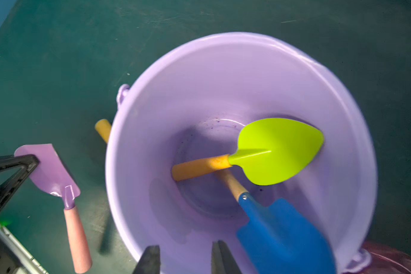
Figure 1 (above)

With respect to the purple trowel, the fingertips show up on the right side of the frame.
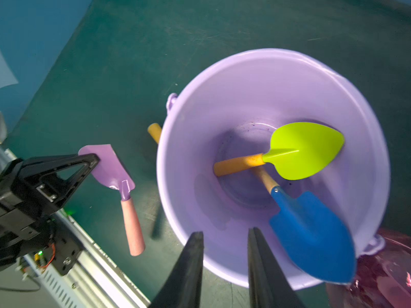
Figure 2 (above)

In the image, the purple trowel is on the left.
